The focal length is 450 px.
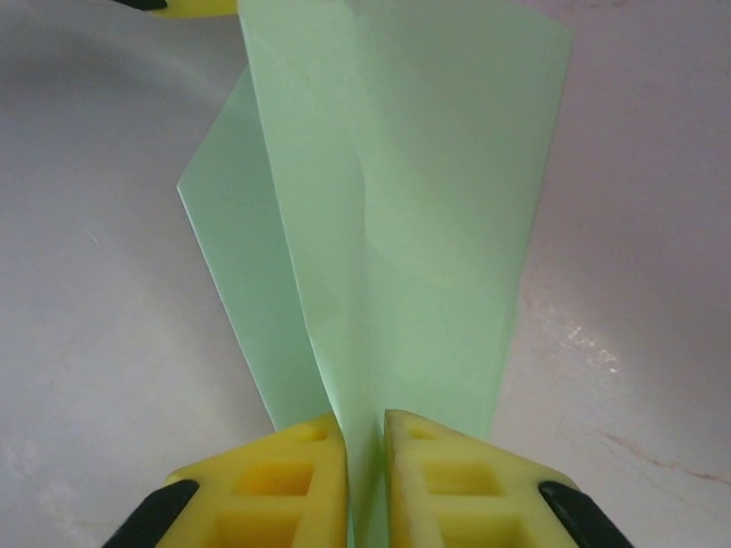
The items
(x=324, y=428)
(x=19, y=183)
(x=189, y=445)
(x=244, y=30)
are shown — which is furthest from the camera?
(x=244, y=30)

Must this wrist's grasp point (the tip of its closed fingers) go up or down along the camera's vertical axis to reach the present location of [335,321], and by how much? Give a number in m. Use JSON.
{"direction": "up", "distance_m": 0.022}

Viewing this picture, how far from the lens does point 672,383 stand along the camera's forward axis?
114 mm

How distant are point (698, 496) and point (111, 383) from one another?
0.143 metres

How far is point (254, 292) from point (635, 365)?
10.1 cm

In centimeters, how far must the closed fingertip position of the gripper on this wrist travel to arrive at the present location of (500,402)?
3.7

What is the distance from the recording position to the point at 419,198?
0.128m

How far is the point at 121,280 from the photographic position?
117 millimetres

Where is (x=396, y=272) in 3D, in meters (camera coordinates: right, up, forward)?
(0.009, 0.000, 0.120)

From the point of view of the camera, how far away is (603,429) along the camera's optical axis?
109 millimetres

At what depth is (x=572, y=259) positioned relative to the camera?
0.125 meters

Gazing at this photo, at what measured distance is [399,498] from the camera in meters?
0.065

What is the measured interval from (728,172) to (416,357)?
115 mm

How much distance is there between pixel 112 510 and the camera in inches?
3.89

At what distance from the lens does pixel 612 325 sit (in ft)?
0.389

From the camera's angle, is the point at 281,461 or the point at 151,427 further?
the point at 151,427

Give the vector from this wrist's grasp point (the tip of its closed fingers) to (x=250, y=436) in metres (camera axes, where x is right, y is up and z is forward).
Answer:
(-0.028, -0.005, 0.011)

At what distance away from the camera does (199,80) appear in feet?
0.459

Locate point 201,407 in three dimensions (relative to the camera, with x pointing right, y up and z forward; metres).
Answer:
(-0.039, -0.032, 0.107)

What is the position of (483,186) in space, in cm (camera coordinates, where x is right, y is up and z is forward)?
(3.5, 2.5, 13.0)

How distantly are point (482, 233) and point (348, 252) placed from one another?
0.038m

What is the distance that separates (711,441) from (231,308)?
0.407 ft

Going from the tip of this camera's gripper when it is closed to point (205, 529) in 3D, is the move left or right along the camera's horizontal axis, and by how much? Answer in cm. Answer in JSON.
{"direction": "left", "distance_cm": 2.1}

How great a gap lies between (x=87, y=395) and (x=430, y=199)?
0.101 m

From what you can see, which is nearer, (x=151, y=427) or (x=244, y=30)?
(x=151, y=427)

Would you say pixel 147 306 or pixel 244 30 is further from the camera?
pixel 244 30

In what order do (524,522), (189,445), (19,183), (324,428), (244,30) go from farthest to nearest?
(244,30) → (19,183) → (189,445) → (324,428) → (524,522)
